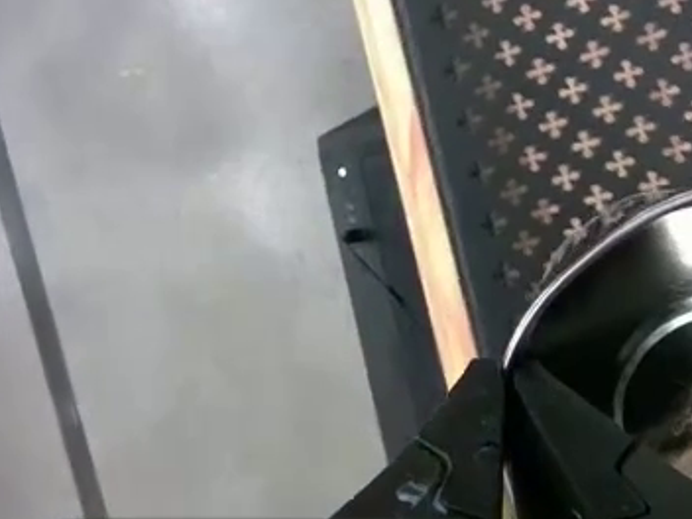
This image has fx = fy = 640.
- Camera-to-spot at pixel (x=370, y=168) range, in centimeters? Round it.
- 70 centimeters
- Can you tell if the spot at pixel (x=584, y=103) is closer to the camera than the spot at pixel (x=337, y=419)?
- yes
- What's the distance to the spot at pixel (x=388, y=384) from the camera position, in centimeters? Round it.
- 73 centimeters
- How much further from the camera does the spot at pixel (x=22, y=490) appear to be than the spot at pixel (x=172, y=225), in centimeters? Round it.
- 30 centimeters
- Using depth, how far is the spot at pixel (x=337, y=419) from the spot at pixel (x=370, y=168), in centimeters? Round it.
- 79 centimeters
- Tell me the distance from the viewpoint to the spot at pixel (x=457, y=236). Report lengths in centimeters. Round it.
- 21 centimeters
